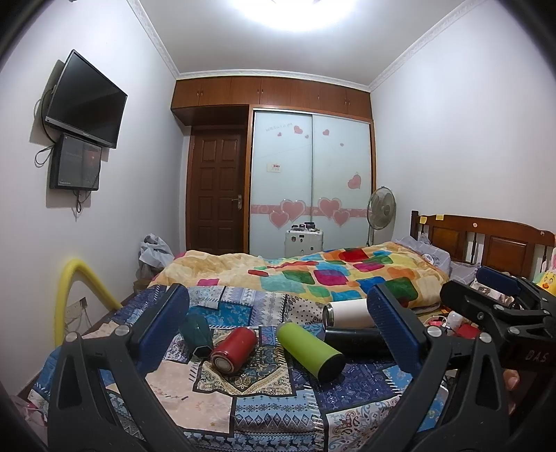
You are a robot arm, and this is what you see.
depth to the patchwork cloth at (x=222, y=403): 235 mm
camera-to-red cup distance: 341 mm
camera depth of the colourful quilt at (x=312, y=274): 1001 mm
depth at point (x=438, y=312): 790 mm
